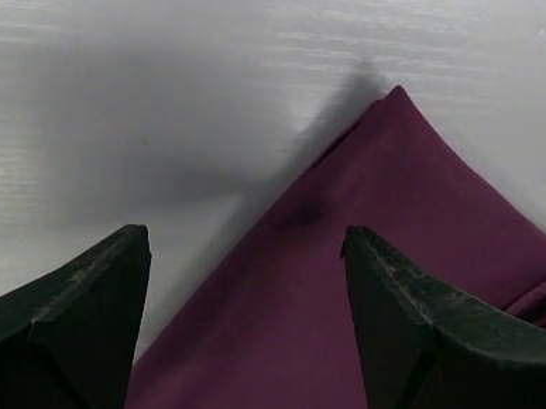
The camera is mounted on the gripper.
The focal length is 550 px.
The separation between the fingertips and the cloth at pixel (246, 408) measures 8.3 cm.
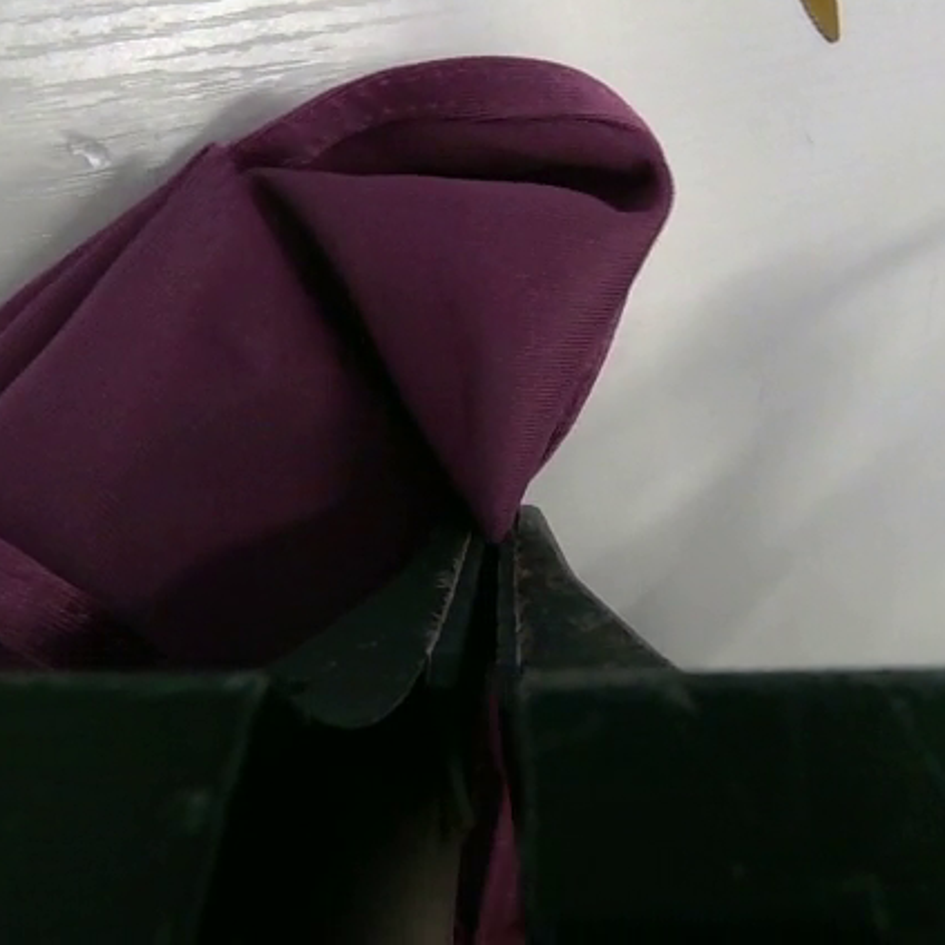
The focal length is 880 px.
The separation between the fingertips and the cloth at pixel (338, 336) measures 4.0 cm.
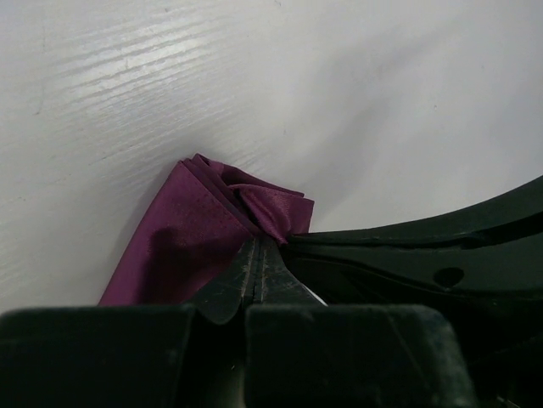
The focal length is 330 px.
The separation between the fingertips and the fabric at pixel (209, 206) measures 2.9 cm.
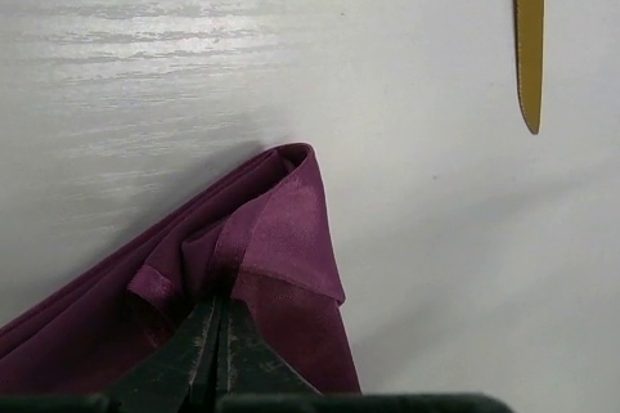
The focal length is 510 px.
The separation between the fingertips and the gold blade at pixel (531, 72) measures 18.7 cm.
